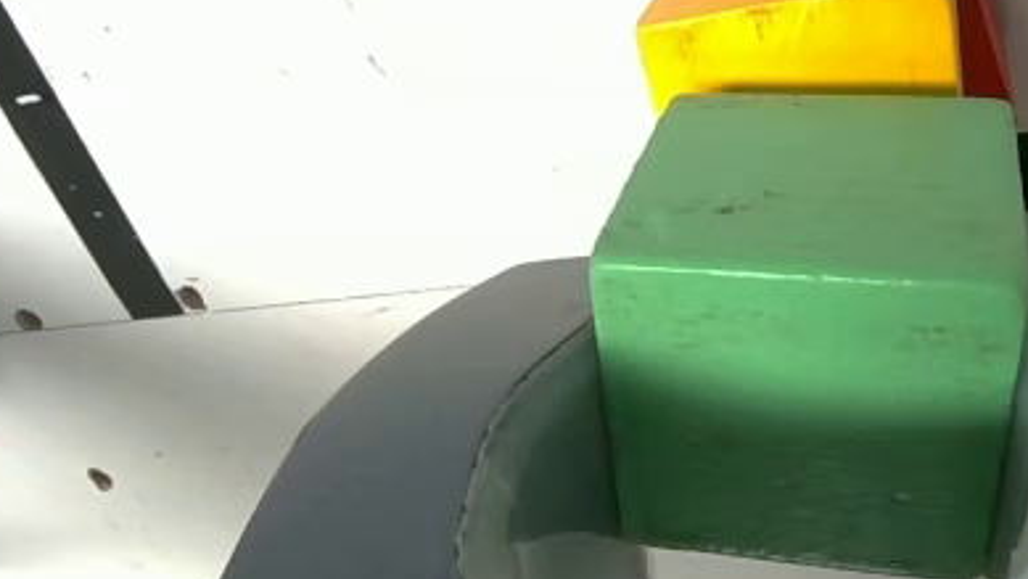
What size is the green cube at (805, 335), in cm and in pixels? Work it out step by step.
Physical span ≈ 5.4 cm
Opposite edges: (783, 559), (829, 96)
Span in the image = sqrt((829 - 783)^2 + (559 - 96)^2) = 465 px
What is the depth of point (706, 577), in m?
0.310
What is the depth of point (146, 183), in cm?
27.4
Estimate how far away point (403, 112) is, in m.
0.243
